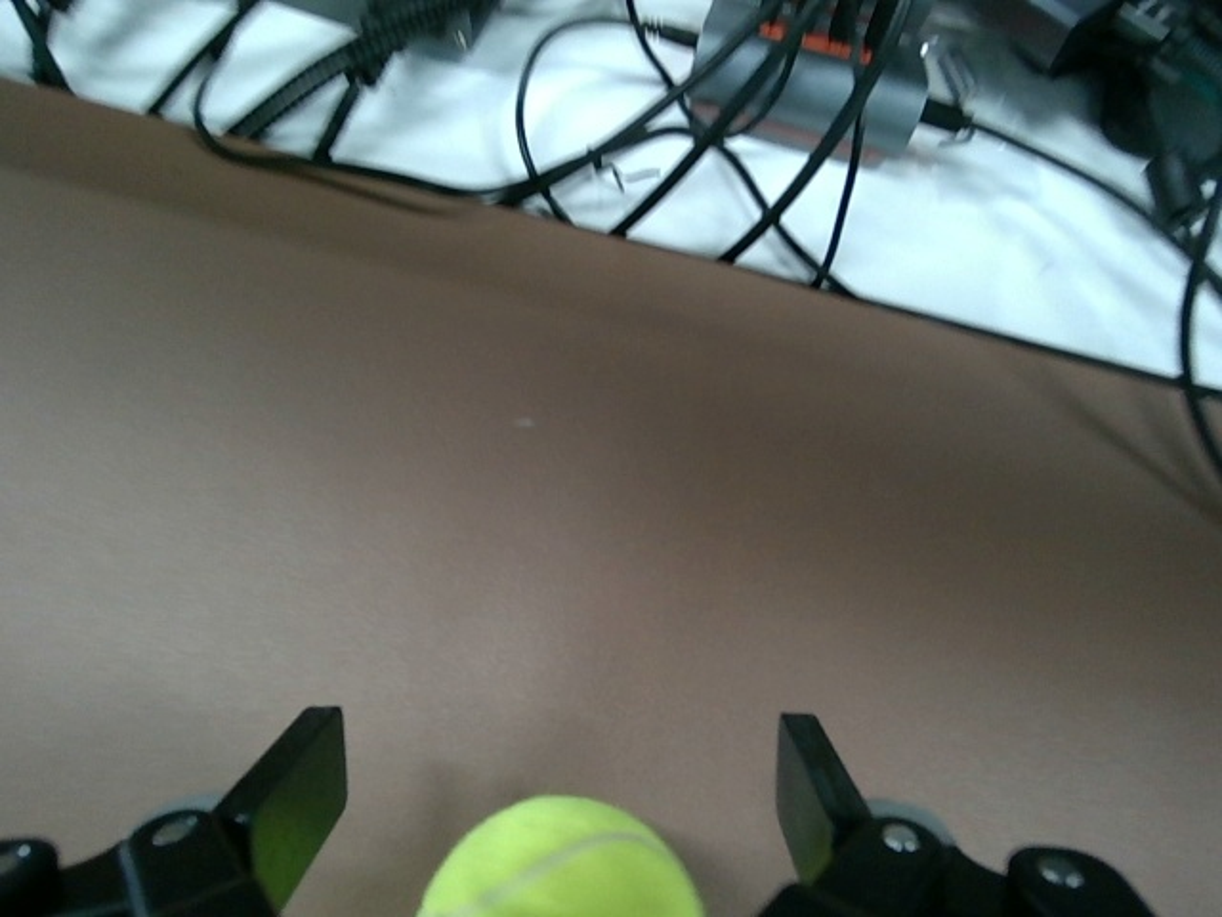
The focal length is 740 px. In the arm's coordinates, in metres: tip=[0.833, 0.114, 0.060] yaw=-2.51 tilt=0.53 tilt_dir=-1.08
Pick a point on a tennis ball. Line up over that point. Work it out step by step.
Tennis ball: pixel (558, 862)
Going straight down, the gripper lands at: (562, 743)
Offset right in the picture ≈ -0.001 m
Offset up in the picture ≈ -0.027 m
Picture right, in the arm's axes = (cos(yaw), sin(yaw)) = (cos(-2.51), sin(-2.51)) = (-0.807, -0.590)
Picture up, in the arm's axes = (-sin(yaw), cos(yaw)) = (0.590, -0.807)
Move = offset right × picture right + offset up × picture up = -0.001 × (-0.807, -0.590) + (-0.027) × (0.590, -0.807) = (-0.015, 0.022) m
Target = tip + move = (0.833, 0.114) + (-0.015, 0.022) = (0.818, 0.136) m
Distance to move = √((-0.015)² + 0.022²) = 0.027 m
Lined up to begin with (within 0.02 m)? 0.027 ≥ 0.02, so no
